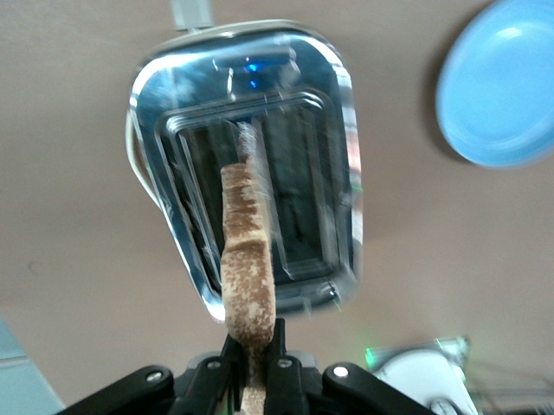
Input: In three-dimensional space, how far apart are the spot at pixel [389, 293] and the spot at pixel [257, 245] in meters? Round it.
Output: 0.47 m
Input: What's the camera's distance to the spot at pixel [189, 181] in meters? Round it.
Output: 0.25 m
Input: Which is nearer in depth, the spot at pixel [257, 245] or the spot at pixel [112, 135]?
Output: the spot at pixel [257, 245]
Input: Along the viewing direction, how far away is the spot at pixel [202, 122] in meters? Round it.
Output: 0.23 m
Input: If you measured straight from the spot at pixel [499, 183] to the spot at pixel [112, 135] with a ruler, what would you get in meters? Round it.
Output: 0.52 m
